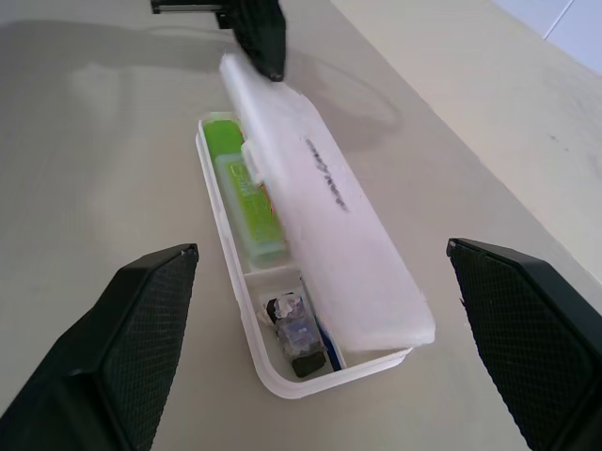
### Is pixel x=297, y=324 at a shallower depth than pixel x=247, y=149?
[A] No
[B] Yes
[B]

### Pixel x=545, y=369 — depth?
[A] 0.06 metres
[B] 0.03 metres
[A]

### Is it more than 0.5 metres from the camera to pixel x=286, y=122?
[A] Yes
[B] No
[B]

